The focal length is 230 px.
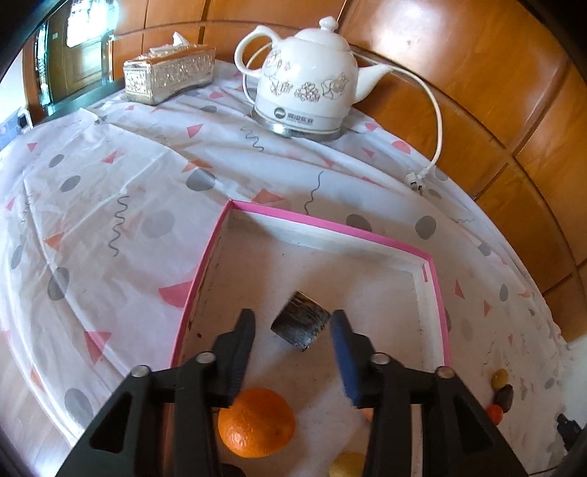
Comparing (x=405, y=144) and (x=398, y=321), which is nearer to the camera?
(x=398, y=321)

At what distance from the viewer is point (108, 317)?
11.3 centimetres

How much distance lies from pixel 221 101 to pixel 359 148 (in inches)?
9.71

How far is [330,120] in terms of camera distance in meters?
0.28

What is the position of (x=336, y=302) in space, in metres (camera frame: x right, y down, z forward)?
(0.033, 0.035, 0.163)

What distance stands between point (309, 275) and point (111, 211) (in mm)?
189

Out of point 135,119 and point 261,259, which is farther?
point 135,119

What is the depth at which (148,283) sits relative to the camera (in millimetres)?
137

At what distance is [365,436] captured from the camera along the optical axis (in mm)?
112

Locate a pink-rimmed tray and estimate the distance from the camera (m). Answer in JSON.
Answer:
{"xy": [328, 226], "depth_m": 0.170}

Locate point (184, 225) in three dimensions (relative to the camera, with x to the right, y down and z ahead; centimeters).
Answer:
(-8.8, -2.5, 17.0)

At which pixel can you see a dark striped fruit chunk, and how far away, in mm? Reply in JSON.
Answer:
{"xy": [301, 324], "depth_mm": 118}

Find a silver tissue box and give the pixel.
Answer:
(169, 73)

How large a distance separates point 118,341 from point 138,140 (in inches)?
9.56

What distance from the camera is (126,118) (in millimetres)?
236

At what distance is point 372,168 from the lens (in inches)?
9.91

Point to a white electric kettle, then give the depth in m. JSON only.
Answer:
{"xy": [306, 91], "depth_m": 0.229}

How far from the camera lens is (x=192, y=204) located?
0.18 meters

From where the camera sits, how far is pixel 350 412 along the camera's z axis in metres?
0.12

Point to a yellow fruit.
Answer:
(347,466)

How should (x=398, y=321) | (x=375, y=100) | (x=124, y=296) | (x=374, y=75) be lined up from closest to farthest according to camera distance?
(x=124, y=296), (x=398, y=321), (x=374, y=75), (x=375, y=100)

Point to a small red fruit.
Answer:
[495, 414]

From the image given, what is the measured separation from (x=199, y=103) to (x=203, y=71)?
114 mm
